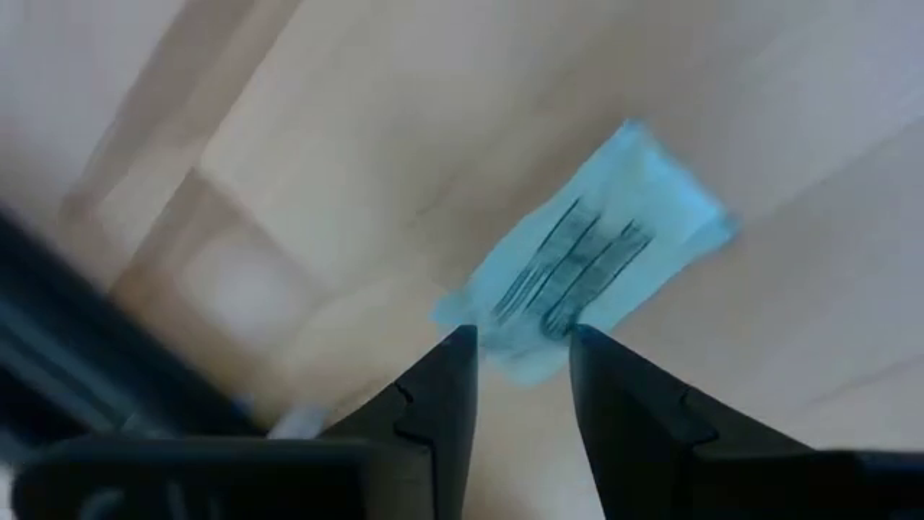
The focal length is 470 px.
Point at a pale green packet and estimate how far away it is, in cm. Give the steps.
Pixel: (627, 224)
Endpoints: (488, 357), (687, 172)
Size in the image = √((687 − 488)² + (357 − 172)²) = 272 px
True size ≈ 5.9 cm
Depth = focal length × true size / size in the image = 470 × 5.9 / 272 = 10.2 cm
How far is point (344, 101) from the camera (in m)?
0.094
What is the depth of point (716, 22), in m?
0.079
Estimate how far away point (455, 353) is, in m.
0.087
